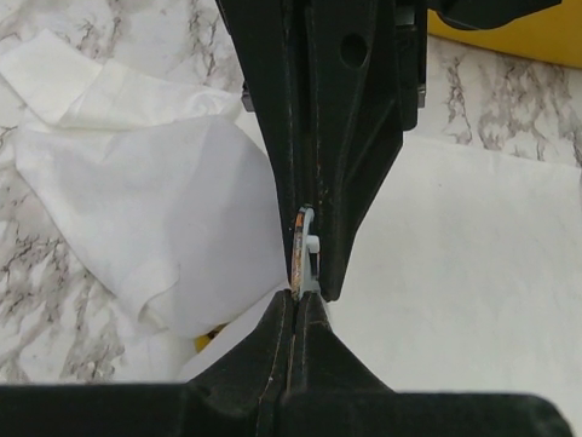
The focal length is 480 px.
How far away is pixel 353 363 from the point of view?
3.46 inches

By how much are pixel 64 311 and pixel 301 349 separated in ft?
1.082

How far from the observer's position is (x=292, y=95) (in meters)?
0.152

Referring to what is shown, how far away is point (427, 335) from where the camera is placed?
40.7 centimetres

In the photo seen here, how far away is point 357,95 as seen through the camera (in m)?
0.146

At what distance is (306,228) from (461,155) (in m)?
0.398

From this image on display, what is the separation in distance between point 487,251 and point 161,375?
1.047ft

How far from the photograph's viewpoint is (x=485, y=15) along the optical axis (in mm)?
233

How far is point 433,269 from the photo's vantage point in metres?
0.437

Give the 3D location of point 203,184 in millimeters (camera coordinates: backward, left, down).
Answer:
(-437, 78, -30)

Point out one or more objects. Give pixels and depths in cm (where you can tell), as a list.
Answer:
- brooch [301, 242]: 15.0 cm
- yellow neck label [209, 338]
- bunched sleeve [110, 178]: 42.5 cm

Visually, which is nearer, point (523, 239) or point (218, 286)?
point (218, 286)

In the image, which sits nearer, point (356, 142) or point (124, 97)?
point (356, 142)

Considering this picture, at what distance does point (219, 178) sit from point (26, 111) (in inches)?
7.16

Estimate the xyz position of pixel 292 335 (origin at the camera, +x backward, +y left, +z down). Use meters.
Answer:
(-0.106, 0.000, 0.027)

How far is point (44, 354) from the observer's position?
35.5 centimetres

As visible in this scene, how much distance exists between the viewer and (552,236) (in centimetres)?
47.6

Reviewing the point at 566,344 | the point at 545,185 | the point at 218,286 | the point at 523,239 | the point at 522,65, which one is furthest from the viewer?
the point at 522,65
